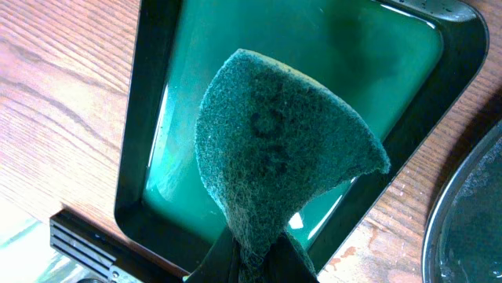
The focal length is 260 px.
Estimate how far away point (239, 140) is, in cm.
7.6
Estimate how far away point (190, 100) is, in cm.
21.6
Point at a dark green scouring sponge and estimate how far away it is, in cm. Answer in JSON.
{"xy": [286, 142], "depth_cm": 7.3}
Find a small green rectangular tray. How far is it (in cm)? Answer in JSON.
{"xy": [393, 52], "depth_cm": 16.1}
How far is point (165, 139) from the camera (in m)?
0.238
